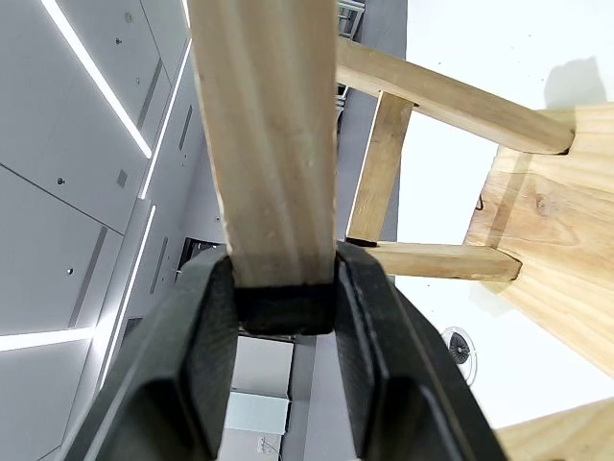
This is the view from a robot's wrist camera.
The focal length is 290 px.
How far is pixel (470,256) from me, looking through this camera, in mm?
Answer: 223
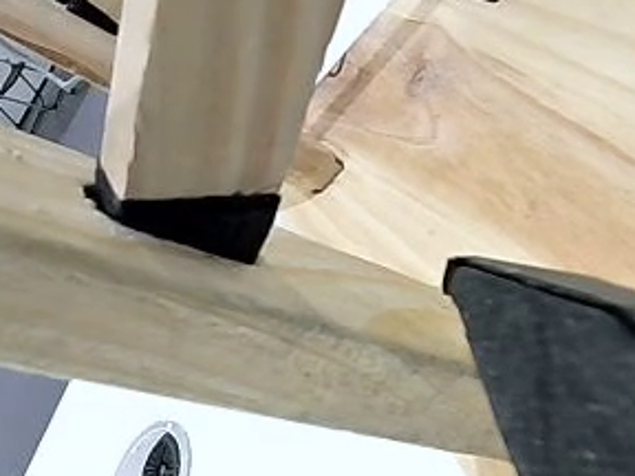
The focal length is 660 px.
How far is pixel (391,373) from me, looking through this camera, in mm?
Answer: 102
